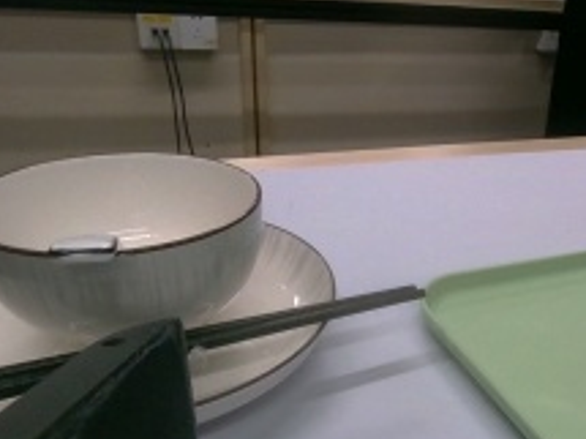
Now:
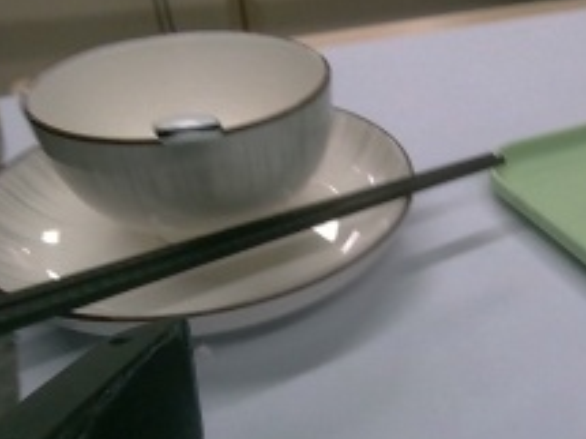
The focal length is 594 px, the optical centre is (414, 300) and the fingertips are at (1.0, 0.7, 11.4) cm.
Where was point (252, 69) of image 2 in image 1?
[196, 189]
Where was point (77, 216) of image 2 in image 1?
[2, 315]
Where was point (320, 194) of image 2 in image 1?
[241, 313]
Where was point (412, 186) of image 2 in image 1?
[330, 313]
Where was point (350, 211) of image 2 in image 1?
[260, 333]
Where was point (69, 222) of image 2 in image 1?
out of view
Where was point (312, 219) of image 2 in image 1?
[216, 338]
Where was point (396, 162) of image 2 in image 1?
[324, 286]
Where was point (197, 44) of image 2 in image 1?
[144, 163]
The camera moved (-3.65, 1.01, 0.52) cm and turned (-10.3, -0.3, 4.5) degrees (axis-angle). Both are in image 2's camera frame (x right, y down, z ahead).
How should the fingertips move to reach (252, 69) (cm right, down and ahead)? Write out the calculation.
Match in image 1: (196, 189)
Lens distortion: small
Without the rotation = (196, 189) rotated by (10.3, 0.3, -4.5) degrees = (176, 92)
Disparity in x = 176 - 252 = -76 px
Pixels from centre = 176 - 414 = -238 px
Depth = (focal length * move right - pixels from centre * move ahead) / disparity = (594 * (-3.65) - (-238) * 0.52) / (-76) = (-2168.1 - (-123.76)) / (-76) = -2044.34 / (-76) = 26.9 cm
Right of the camera = (x - centre x) * depth / focal length = (252 - 414) * 26.9 / 594 = -7.3 cm
Down from the camera = (y - centre y) * depth / focal length = (69 - 300) * 26.9 / 594 = -10.5 cm
From the fingertips = (right, down, depth) - fingertips = (-7.3, -10.5, 26.9) - (1.0, 0.7, 11.4) = (-8.3, -11.2, 15.5) cm
Between the fingers? no
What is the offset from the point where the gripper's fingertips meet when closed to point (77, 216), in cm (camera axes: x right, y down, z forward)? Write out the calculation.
Match in image 1: (2, 315)
Lens distortion: small
Without the rotation = (2, 315) rotated by (10.3, 0.3, -4.5) degrees = (2, 240)
Disparity in x = 2 - 77 = -75 px
Pixels from centre = 2 - 414 = -412 px
Depth = (focal length * move right - pixels from centre * move ahead) / disparity = (594 * (-3.65) - (-412) * 0.52) / (-75) = (-2168.1 - (-214.24)) / (-75) = -1953.86 / (-75) = 26.1 cm
Right of the camera ~ -15.0 cm
Down from the camera ~ -3.7 cm
From the fingertips = (right, down, depth) - fingertips = (-15.0, -3.7, 26.1) - (1.0, 0.7, 11.4) = (-16.0, -4.4, 14.7) cm
Between the fingers? no
